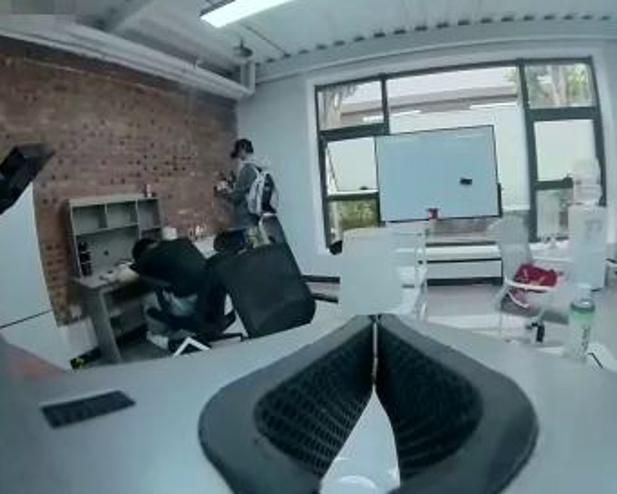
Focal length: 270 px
Question: For the surface at 512,167 and the surface at 585,250, whose distance to the camera is larger?
Answer: the surface at 512,167

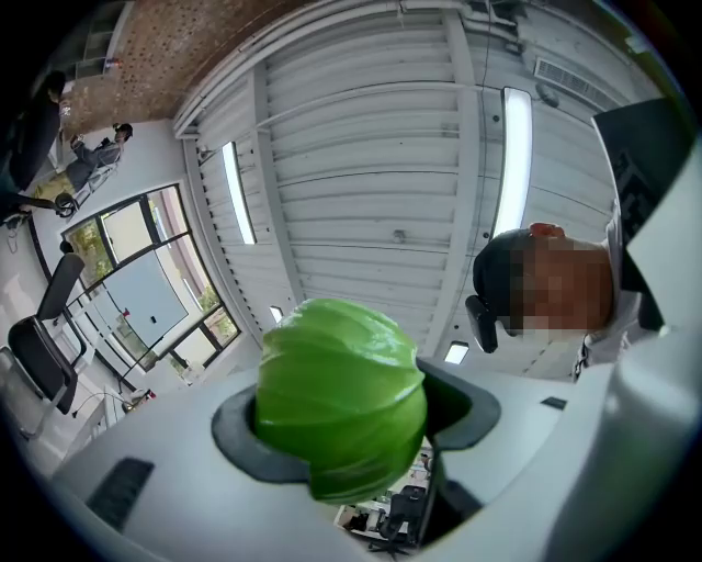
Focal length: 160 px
Question: For the surface at 456,302 and the surface at 234,276, whose distance to the camera is larger?
Answer: the surface at 234,276

